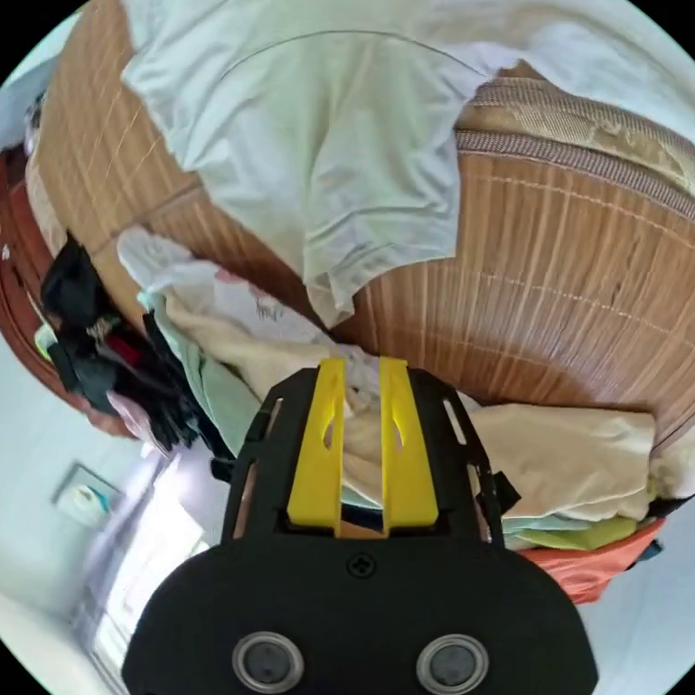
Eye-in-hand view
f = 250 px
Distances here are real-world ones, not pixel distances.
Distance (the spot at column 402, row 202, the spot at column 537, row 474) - 29.0 cm
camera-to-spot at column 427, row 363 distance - 28.1 cm
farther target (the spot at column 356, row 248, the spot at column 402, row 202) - The spot at column 356, row 248
